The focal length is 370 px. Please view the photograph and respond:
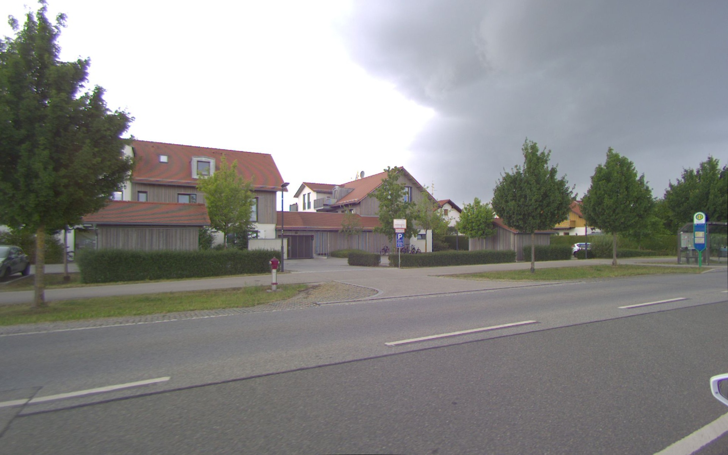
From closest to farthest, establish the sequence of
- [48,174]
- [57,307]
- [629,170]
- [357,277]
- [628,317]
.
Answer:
[628,317], [48,174], [57,307], [357,277], [629,170]

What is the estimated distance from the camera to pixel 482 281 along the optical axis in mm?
13123

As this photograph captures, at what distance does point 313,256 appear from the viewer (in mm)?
32219

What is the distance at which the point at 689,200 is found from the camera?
26101 millimetres

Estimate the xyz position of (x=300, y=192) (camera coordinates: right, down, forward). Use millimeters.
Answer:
(-9866, -5421, 56004)

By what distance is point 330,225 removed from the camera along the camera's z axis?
121 ft

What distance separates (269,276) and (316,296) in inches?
244

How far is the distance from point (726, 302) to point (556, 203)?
959cm

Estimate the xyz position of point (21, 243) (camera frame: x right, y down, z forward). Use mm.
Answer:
(-22004, 837, 23756)

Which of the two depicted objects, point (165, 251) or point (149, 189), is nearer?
point (165, 251)

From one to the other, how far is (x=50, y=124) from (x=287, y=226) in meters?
26.5

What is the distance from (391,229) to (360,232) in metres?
16.8

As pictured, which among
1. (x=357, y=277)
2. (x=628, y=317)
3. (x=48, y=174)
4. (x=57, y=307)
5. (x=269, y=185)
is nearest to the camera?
(x=628, y=317)

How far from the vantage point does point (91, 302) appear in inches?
414

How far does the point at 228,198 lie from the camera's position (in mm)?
20096

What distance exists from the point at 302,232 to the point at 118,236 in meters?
19.8

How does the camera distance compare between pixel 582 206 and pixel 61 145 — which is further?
pixel 582 206

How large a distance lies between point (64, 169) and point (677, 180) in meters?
36.7

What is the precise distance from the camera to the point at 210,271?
55.5 ft

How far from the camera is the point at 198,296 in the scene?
11.6 m

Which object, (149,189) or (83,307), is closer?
(83,307)

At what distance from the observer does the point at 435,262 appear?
2344cm

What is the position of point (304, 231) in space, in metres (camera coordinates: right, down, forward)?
(-6.01, 0.12, 35.83)
